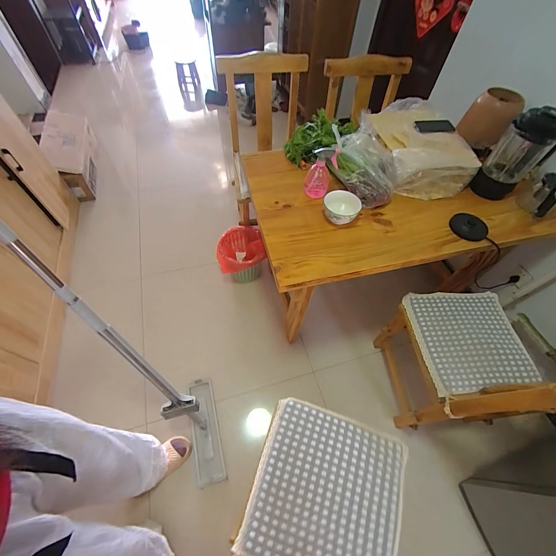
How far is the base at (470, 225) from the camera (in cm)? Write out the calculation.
Edge pixels: (448, 221), (488, 233)
True size ≈ 14.7 cm
Size in pixels = √((488 − 448)² + (233 − 221)²) = 42 px
Focal length ≈ 270 px
Distance = focal length × true size ÷ size in pixels = 270 × 14.7 ÷ 42 = 94.5 cm
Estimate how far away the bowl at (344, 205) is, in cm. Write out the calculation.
Edge pixels: (323, 207), (362, 207)
True size ≈ 13.1 cm
Size in pixels = 362 − 323 = 39 px
Distance = focal length × true size ÷ size in pixels = 270 × 13.1 ÷ 39 = 90.7 cm
